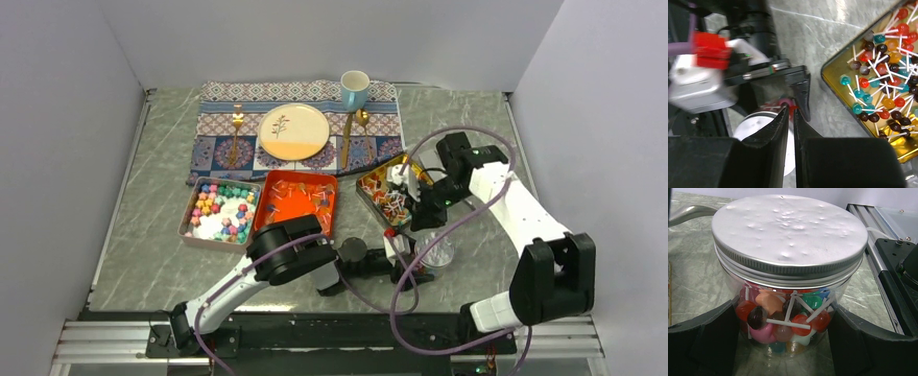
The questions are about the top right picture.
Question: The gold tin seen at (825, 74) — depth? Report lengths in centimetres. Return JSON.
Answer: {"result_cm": 23.9}

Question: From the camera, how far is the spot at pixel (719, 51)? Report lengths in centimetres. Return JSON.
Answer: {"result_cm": 9.2}

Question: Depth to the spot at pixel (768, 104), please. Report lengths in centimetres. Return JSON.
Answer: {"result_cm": 23.0}

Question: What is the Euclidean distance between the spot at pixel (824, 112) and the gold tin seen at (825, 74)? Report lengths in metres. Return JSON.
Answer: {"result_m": 0.067}

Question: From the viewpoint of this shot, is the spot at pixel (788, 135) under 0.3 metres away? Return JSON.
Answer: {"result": true}

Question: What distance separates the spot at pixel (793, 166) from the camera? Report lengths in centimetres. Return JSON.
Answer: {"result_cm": 17.8}

